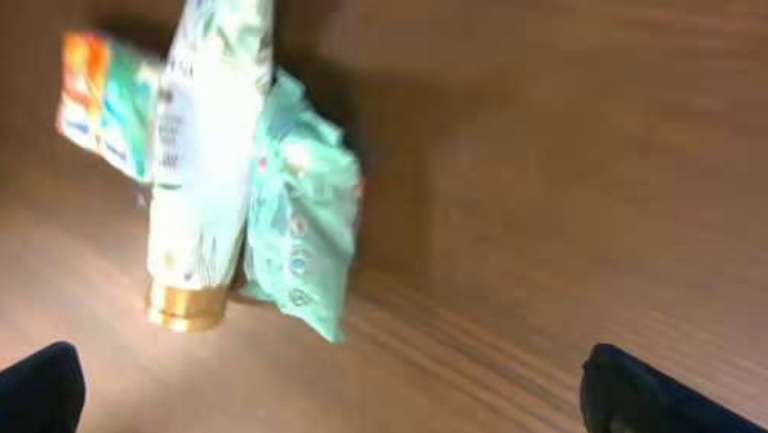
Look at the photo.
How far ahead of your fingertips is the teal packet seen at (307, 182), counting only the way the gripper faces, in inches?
around 5.3 in
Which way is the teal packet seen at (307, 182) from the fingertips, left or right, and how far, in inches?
left 0.4 in
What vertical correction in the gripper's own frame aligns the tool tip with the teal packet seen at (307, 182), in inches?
down 0.8 in
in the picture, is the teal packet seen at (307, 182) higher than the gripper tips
yes
